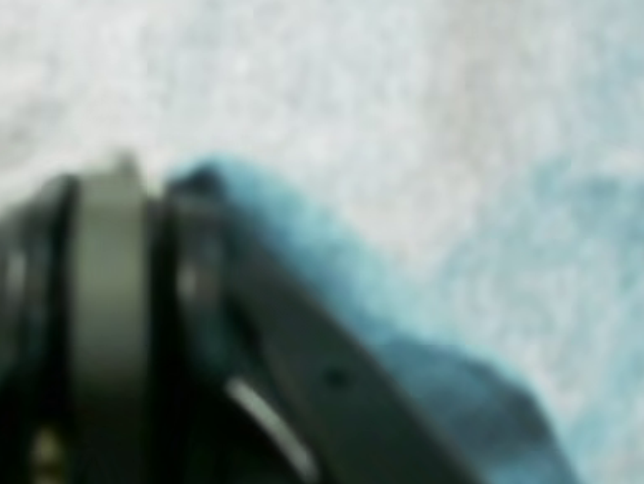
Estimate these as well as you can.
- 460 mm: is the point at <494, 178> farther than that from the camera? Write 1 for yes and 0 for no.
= 0
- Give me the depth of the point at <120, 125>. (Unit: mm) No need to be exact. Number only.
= 212
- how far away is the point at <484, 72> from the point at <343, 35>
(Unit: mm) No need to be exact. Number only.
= 32
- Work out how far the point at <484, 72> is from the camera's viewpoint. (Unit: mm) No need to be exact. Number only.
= 216
